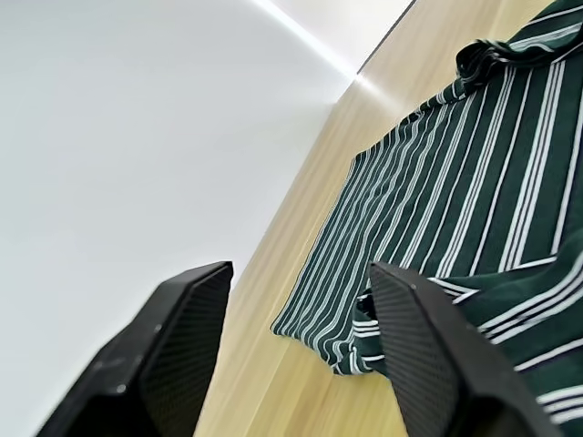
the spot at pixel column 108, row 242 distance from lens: 62.3 centimetres
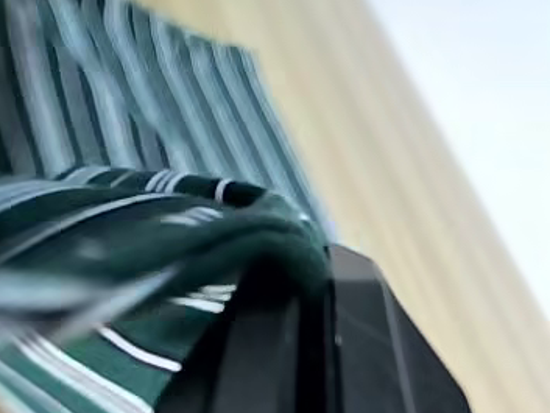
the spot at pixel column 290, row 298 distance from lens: 7.3 centimetres
